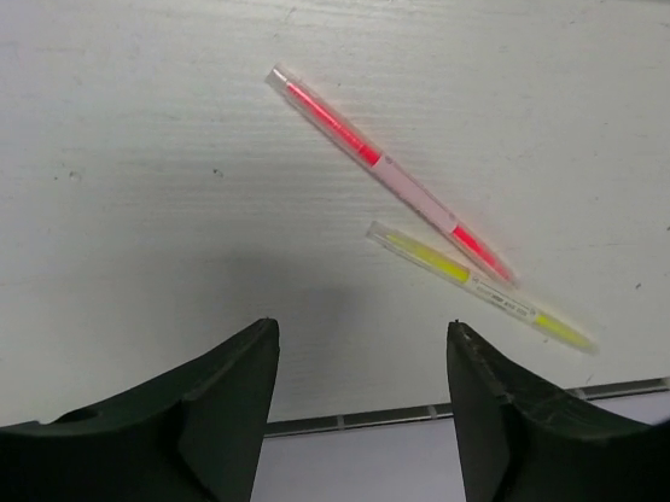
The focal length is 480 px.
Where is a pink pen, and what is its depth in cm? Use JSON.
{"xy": [291, 87], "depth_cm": 18.5}
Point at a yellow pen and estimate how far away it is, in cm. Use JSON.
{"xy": [505, 298], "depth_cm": 24.8}
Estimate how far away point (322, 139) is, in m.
0.199
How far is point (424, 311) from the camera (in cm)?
24.3
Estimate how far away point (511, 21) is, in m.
0.194
